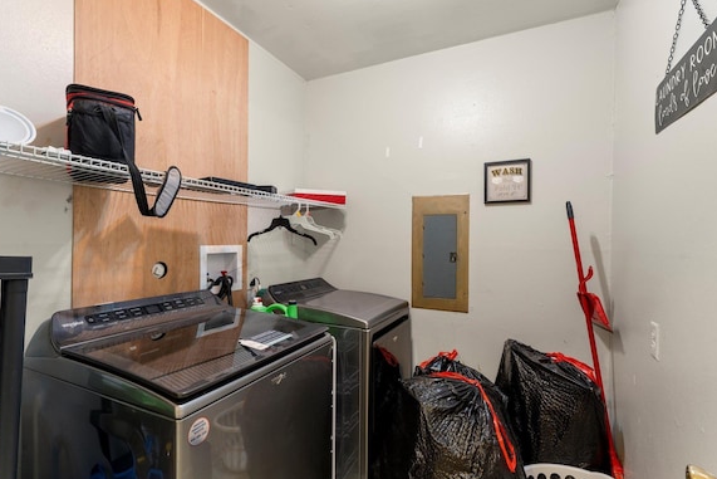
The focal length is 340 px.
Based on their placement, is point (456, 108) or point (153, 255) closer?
point (153, 255)

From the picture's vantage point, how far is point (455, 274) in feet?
7.14

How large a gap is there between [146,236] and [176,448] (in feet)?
3.33

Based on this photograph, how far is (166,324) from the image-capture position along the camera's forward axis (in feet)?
4.18

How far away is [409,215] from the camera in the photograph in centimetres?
230

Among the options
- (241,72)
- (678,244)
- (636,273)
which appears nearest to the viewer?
(678,244)

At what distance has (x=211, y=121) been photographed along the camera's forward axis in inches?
70.7

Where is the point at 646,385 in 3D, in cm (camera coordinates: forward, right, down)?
(129, 105, 53)

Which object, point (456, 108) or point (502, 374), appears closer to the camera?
point (502, 374)

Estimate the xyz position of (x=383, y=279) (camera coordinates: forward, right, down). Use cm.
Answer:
(237, 17, 28)

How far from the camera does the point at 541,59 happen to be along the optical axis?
78.7 inches

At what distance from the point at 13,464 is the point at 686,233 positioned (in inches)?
64.5

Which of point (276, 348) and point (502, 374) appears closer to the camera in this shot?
point (276, 348)

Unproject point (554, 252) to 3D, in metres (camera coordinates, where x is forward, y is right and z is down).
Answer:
(1.96, 1.09, 0.07)

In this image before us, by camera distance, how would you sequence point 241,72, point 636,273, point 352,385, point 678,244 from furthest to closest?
point 241,72
point 352,385
point 636,273
point 678,244

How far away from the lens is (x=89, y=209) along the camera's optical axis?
1275 mm

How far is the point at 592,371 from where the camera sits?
1.75m

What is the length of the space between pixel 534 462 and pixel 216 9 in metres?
2.77

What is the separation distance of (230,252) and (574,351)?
1991mm

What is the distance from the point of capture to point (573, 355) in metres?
1.91

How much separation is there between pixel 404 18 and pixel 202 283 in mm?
1821

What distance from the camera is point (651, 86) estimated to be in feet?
4.31

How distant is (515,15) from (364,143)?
1118 mm
